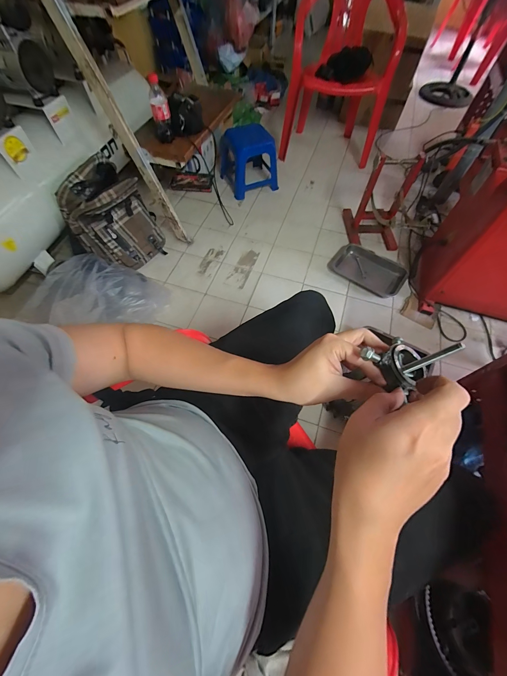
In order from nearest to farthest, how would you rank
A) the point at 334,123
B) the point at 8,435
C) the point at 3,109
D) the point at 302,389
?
the point at 8,435
the point at 302,389
the point at 3,109
the point at 334,123

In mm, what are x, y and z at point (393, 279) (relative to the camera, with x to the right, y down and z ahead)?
(615, -259, 1208)

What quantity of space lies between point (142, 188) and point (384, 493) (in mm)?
1667

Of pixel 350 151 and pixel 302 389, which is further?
pixel 350 151

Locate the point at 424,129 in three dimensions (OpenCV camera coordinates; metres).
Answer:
(1.090, -1.326, 1.745)

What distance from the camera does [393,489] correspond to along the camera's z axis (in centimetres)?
19.9

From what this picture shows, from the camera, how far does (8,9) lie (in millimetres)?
691

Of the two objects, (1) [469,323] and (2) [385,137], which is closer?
(1) [469,323]

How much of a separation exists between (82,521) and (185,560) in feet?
0.374

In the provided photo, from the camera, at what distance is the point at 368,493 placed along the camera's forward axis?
0.204 metres

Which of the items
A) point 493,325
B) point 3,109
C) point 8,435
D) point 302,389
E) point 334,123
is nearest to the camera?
point 8,435

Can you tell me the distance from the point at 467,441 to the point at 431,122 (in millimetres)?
2016

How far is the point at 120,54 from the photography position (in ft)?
3.846

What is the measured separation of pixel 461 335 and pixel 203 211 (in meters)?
1.400

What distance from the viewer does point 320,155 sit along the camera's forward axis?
167.3 cm

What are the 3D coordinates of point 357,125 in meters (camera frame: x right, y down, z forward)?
(0.715, -1.453, 1.877)

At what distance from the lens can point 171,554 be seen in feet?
0.761

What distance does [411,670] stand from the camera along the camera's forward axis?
23.94 inches

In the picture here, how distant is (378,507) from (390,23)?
2120 millimetres

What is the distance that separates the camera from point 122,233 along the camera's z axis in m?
1.141

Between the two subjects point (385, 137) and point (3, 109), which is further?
point (385, 137)

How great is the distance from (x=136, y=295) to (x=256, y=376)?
2.927 ft

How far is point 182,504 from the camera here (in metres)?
0.267
